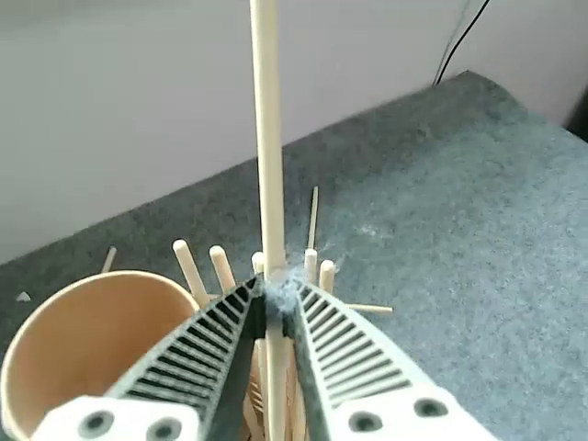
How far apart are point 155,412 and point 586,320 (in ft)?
1.38

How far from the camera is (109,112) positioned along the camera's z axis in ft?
1.17

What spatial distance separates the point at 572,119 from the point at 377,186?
964 millimetres

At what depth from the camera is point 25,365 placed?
0.16m

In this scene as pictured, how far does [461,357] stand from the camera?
1.144ft

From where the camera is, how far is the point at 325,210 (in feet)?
1.47

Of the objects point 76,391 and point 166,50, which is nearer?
point 76,391

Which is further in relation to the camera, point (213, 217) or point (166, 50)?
point (213, 217)

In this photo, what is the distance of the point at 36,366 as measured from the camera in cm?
16.7

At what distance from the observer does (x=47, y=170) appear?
357 millimetres

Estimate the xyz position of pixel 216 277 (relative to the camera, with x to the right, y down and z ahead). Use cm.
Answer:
(-7.4, 5.4, 39.2)

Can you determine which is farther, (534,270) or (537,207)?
(537,207)

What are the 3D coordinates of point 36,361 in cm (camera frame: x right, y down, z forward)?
(-10.4, 5.7, 16.7)

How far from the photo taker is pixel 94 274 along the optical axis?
0.39 meters

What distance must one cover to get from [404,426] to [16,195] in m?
0.39

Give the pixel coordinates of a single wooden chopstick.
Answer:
(265,138)

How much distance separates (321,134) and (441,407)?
475mm

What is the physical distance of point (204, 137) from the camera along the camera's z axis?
43.3 cm

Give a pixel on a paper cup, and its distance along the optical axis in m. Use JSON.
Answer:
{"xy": [84, 349], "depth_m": 0.194}
